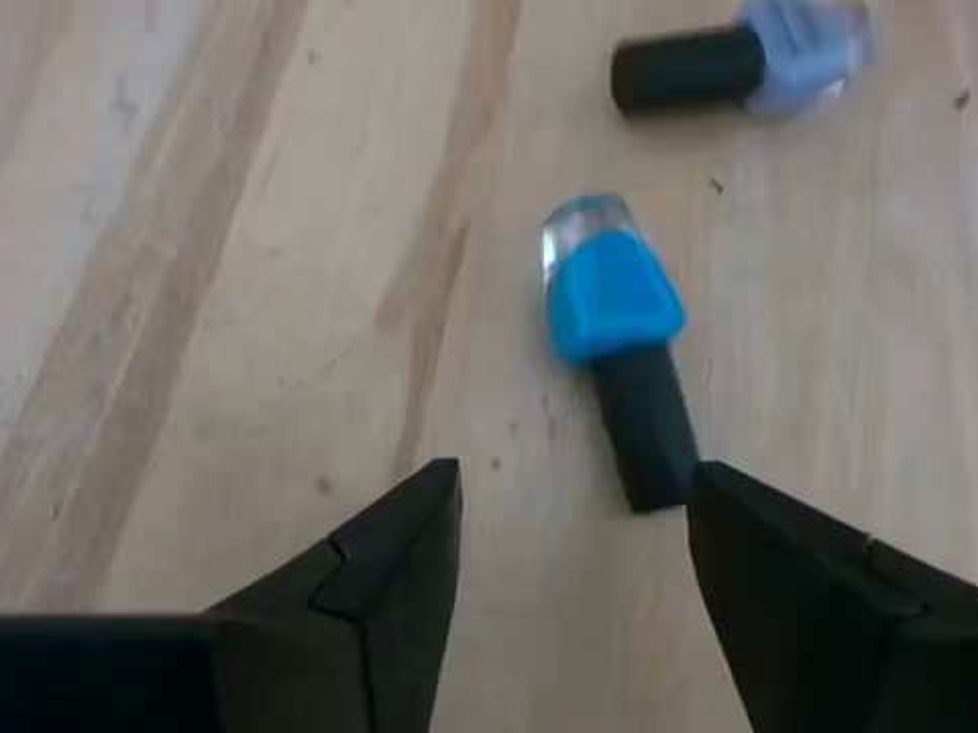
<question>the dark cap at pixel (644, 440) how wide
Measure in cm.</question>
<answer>1.5 cm</answer>
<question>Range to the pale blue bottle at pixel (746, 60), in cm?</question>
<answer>14.6 cm</answer>
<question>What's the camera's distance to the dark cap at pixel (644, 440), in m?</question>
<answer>0.123 m</answer>
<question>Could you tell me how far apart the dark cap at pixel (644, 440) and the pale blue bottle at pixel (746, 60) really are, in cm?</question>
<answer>9.0 cm</answer>
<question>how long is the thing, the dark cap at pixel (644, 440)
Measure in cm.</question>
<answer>3.1 cm</answer>
